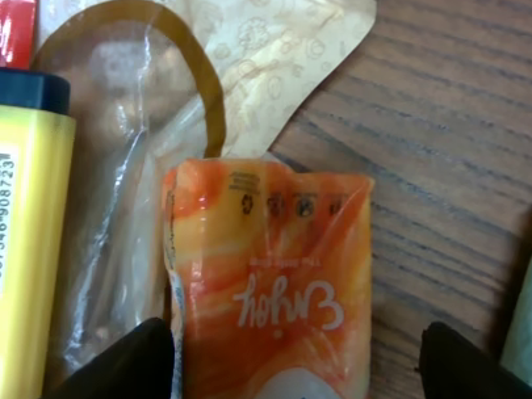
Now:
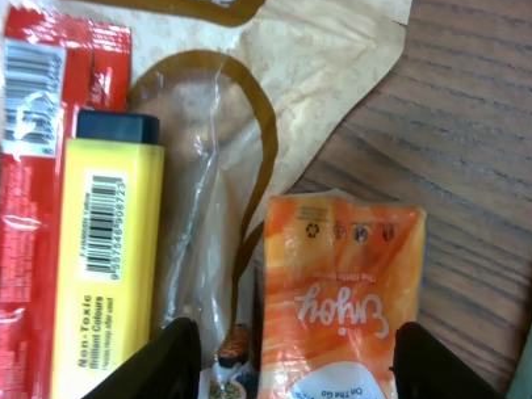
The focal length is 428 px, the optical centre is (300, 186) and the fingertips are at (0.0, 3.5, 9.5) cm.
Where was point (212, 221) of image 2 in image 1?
[139, 219]
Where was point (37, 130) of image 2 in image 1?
out of view
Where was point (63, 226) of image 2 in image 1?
out of view
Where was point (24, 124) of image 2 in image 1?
out of view
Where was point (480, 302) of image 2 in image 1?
[449, 311]
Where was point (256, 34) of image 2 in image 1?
out of view
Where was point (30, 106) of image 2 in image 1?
out of view
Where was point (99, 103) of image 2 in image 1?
out of view
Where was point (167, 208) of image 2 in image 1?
[78, 202]
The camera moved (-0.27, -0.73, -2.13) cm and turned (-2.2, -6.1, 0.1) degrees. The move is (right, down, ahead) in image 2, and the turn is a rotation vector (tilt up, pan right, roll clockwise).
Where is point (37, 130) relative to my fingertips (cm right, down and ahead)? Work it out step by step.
Match in image 1: out of view, so can't triangulate
Depth by eye ≈ 12.0 cm
Right of the camera = (x - centre x) · depth / focal length = (37 - 300) · 12.0 / 428 = -7.4 cm
Down from the camera = (y - centre y) · depth / focal length = (130 - 186) · 12.0 / 428 = -1.6 cm
Offset = (right, down, depth) - fingertips = (-7.4, -1.6, 12.0) - (0.0, 3.5, 9.5) = (-7.4, -5.1, 2.5) cm
Between the fingers? no
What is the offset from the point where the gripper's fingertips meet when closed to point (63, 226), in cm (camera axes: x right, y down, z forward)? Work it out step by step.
Match in image 1: out of view, so can't triangulate
Depth by eye ≈ 11.2 cm
Right of the camera = (x - centre x) · depth / focal length = (63 - 300) · 11.2 / 428 = -6.2 cm
Down from the camera = (y - centre y) · depth / focal length = (226 - 186) · 11.2 / 428 = 1.0 cm
Offset = (right, down, depth) - fingertips = (-6.2, 1.0, 11.2) - (0.0, 3.5, 9.5) = (-6.2, -2.5, 1.7) cm
Between the fingers? no
